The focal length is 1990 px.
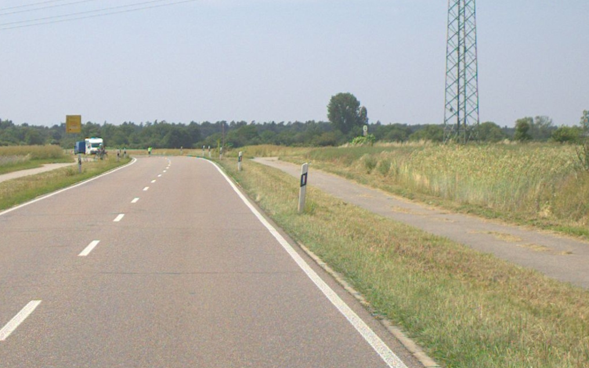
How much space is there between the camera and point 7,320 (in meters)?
16.8

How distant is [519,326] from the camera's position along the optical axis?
15712 millimetres

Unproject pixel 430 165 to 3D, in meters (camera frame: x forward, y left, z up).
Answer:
(74.31, -5.06, 0.67)

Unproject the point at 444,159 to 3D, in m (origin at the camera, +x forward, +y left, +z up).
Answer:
(68.50, -5.16, 0.82)

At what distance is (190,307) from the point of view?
18.2 meters

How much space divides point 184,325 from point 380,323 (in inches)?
66.7

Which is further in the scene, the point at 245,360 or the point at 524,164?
the point at 524,164

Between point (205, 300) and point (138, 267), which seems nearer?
point (205, 300)

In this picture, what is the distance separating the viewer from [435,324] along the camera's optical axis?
16.3 meters

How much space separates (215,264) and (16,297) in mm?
5971

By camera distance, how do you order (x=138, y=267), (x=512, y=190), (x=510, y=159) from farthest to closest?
(x=510, y=159) → (x=512, y=190) → (x=138, y=267)

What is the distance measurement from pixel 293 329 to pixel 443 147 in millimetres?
60168

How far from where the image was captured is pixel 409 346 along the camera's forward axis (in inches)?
592

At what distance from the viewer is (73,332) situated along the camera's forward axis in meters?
15.7

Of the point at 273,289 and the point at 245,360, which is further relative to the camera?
the point at 273,289

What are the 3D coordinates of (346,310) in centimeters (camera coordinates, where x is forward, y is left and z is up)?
(1809, -47, -114)

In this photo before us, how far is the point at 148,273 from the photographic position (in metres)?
22.9

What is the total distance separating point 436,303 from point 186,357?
4.68 metres

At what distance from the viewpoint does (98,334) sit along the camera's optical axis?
1576 cm

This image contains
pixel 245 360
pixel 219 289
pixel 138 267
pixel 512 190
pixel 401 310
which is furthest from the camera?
pixel 512 190

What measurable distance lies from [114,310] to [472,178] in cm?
4555

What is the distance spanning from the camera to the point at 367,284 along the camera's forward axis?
72.1 ft

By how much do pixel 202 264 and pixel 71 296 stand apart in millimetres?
5605
